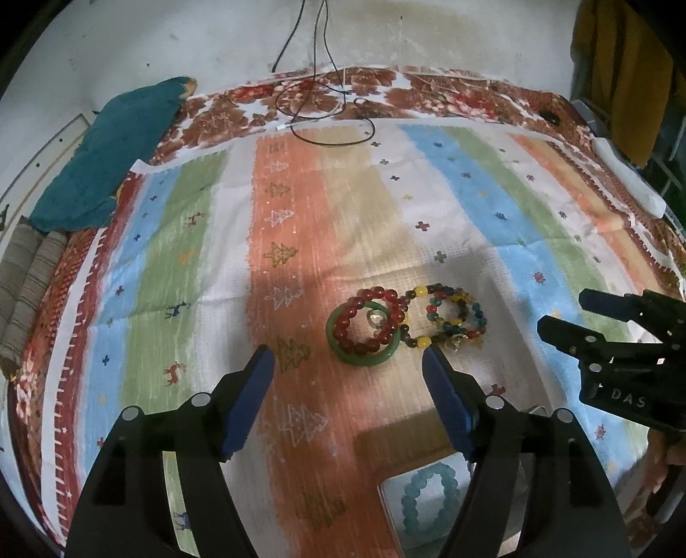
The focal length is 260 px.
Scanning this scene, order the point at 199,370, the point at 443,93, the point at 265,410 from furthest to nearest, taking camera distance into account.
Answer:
the point at 443,93 > the point at 199,370 > the point at 265,410

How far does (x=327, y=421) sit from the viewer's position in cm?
20.5

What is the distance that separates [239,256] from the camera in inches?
12.18

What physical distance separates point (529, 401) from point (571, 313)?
0.148 m

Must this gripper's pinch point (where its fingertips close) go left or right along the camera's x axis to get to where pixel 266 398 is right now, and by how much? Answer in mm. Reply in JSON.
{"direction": "left", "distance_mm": 73}

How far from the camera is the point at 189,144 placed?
0.510 meters

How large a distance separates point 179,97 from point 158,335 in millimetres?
807

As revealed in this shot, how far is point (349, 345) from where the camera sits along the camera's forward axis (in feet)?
0.812

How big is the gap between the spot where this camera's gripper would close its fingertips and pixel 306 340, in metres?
0.127

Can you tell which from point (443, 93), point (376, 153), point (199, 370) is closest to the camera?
point (199, 370)

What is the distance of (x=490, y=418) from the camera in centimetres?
6.5

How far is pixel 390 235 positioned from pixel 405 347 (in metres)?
0.146

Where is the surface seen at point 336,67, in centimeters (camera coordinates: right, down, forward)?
(-3.7, -70.3, 64.6)

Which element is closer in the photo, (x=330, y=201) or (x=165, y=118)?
(x=330, y=201)

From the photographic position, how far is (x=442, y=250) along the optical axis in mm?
312

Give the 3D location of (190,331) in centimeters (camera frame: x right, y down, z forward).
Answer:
(-17.5, 5.3, 25.2)

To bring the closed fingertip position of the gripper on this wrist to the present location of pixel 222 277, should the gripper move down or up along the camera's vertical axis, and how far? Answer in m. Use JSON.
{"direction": "up", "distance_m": 0.042}

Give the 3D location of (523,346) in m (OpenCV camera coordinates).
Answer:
(0.194, 0.070, 0.238)

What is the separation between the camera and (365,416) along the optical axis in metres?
0.209

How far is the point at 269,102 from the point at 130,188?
1.398ft

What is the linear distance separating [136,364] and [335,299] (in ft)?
0.840

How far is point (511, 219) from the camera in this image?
0.347m

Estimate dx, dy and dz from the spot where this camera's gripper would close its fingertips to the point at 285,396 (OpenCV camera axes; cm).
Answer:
(-5.5, 6.6, 8.6)

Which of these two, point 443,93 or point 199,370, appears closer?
point 199,370

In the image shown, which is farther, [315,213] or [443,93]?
[443,93]

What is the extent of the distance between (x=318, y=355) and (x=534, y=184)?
1.726ft

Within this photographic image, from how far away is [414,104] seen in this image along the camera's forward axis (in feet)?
1.948
